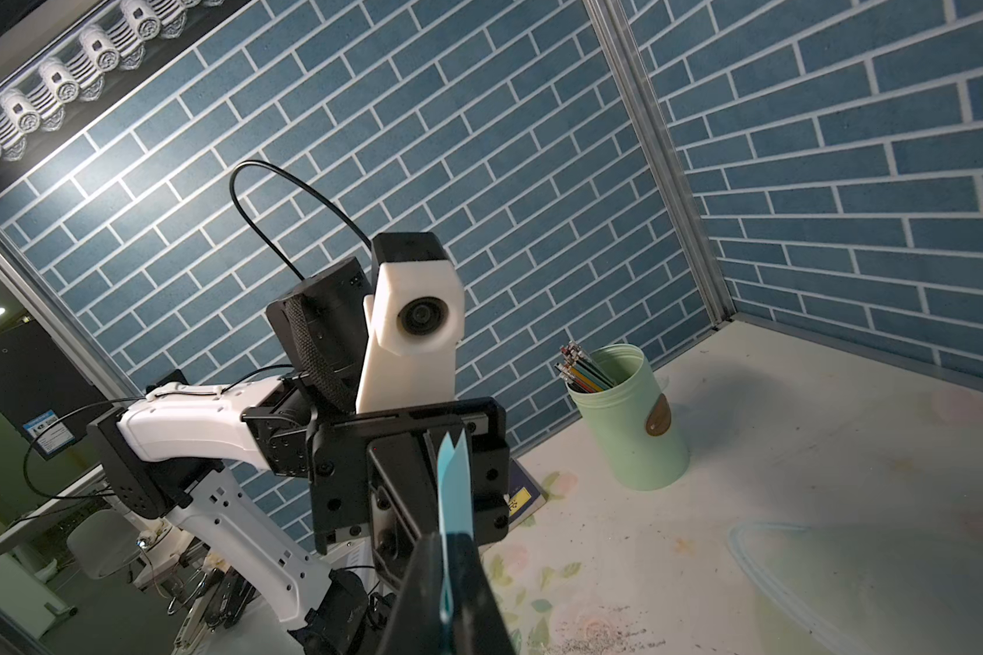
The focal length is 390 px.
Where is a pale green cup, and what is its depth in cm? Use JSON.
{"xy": [624, 413], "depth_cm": 48.7}
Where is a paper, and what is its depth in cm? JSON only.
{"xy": [57, 437], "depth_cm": 73.8}
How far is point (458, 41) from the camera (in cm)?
62.0
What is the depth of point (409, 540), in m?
0.174
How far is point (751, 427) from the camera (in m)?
0.517
